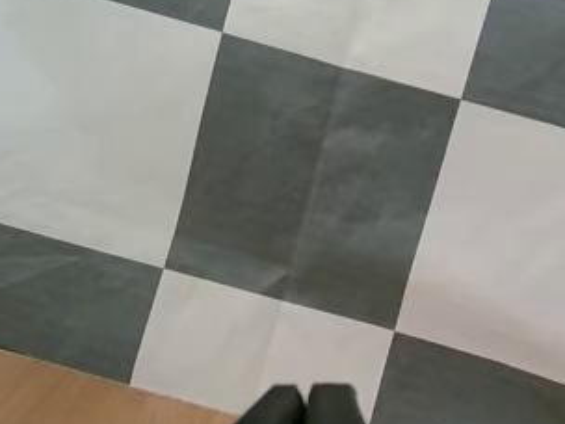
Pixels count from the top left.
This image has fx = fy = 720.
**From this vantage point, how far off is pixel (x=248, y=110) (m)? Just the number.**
0.466

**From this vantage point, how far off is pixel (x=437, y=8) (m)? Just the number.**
0.434

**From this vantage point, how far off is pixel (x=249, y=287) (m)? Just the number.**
0.477

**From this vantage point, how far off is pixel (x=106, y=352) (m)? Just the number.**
0.486

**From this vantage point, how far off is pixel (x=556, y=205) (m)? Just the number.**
0.426

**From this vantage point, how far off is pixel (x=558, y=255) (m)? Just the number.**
0.429

